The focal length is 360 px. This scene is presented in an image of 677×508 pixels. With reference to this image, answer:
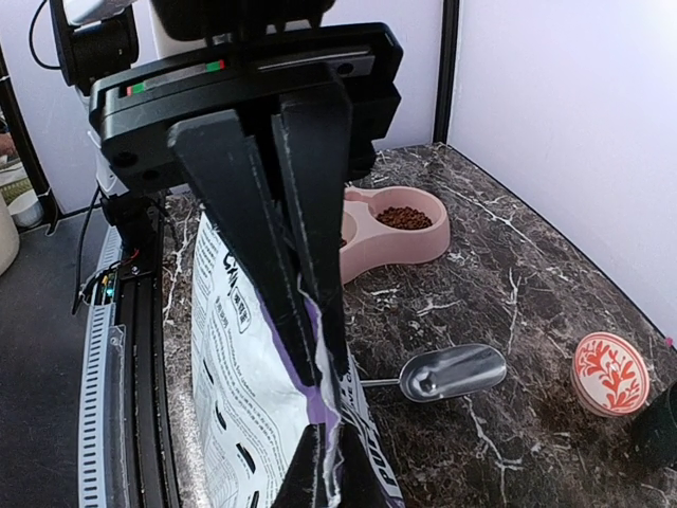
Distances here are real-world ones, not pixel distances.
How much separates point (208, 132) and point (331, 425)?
80 millimetres

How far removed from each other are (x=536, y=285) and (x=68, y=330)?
0.74 m

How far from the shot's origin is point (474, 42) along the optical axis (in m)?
0.70

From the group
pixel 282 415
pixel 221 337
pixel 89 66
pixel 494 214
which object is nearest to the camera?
pixel 282 415

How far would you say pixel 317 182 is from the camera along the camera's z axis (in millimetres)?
94

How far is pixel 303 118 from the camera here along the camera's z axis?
9.1 centimetres

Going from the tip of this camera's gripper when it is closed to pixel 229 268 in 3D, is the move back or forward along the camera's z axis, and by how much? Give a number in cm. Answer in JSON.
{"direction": "forward", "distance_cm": 9.2}

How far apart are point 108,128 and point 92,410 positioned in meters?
0.43

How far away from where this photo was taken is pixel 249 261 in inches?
3.61

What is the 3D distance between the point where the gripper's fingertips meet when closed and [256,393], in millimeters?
71

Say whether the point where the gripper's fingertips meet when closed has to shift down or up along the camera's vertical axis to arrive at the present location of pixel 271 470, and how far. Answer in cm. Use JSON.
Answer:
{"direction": "down", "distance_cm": 4.5}

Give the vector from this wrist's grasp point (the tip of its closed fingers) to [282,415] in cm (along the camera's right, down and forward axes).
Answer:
(-1.9, 1.4, 4.5)

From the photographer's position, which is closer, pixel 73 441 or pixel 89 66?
pixel 89 66

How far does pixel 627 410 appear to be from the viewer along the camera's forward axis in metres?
0.28

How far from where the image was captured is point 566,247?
0.57m

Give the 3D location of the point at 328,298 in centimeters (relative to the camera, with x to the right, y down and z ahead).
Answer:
(0.0, 1.2, 9.6)

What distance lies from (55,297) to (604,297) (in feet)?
3.06

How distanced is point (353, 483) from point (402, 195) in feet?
1.97

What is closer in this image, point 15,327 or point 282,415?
point 282,415

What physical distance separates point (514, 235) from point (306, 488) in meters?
0.64

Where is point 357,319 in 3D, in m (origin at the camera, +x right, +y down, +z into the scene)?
(0.038, 0.085, 0.478)

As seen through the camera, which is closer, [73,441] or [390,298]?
[73,441]

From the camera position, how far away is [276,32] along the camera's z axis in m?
0.10

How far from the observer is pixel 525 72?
0.60 meters

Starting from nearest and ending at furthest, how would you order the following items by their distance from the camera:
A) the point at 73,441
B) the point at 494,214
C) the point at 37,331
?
the point at 73,441
the point at 37,331
the point at 494,214

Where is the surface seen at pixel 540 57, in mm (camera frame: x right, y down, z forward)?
(410, -382, 549)

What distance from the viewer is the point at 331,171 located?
0.09 meters
